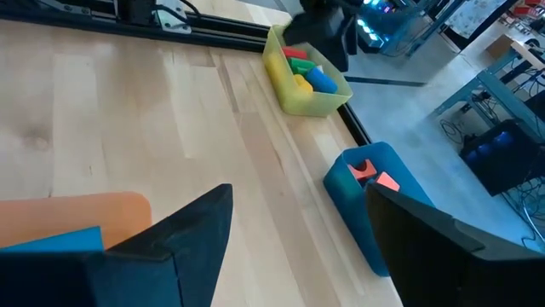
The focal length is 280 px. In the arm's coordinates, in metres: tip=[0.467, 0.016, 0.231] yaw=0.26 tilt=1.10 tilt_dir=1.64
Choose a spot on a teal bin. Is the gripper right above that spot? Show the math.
Teal bin: pixel (353, 208)
Spot straight below the gripper: below the image
Offset right in the image ≈ 0.195 m
Offset up in the image ≈ 0.139 m
Image right, in the arm's axes = (cos(yaw), sin(yaw)) = (cos(0.26), sin(0.26)) = (0.966, 0.257)
Image up, in the arm's axes = (-sin(yaw), cos(yaw)) = (-0.257, 0.966)
Move = offset right × image right + offset up × image up = 0.195 × (0.966, 0.257) + 0.139 × (-0.257, 0.966) = (0.153, 0.184) m
New position = tip + move = (0.467, 0.016) + (0.153, 0.184) = (0.620, 0.200) m
Distance to move = √(0.153² + 0.184²) = 0.239 m
Lined up (within 0.02 m)? 0.239 ≥ 0.02, so no
